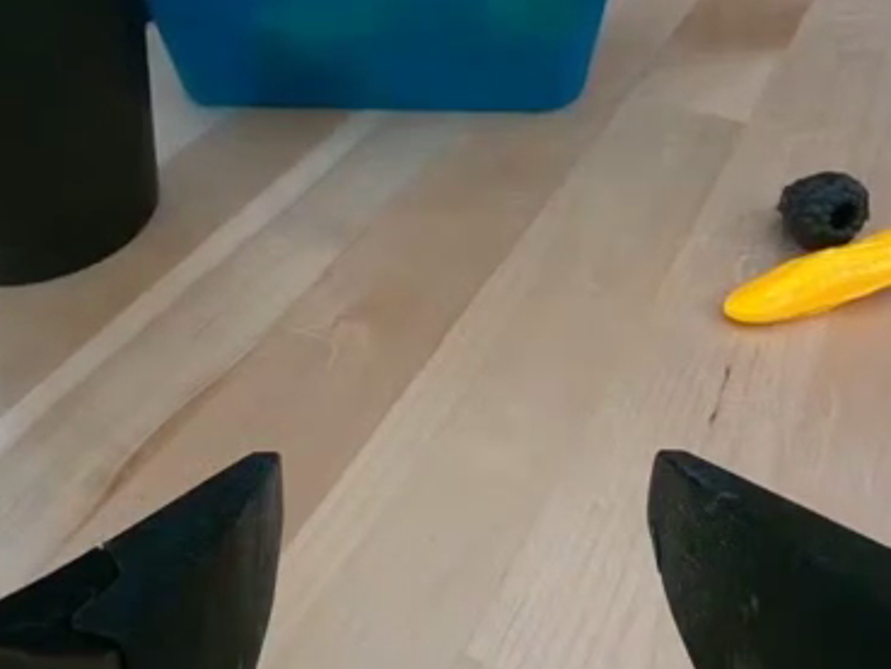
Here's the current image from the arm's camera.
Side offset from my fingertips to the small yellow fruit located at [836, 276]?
11.6cm to the right
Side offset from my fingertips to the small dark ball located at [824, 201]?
12.1cm to the right
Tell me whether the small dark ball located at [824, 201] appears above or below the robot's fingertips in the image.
above
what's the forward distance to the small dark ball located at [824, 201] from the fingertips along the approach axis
~13.5cm
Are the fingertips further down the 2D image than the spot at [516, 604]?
no
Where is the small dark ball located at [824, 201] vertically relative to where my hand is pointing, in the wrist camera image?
2.1cm up
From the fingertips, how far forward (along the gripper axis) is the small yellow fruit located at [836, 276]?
~11.3cm
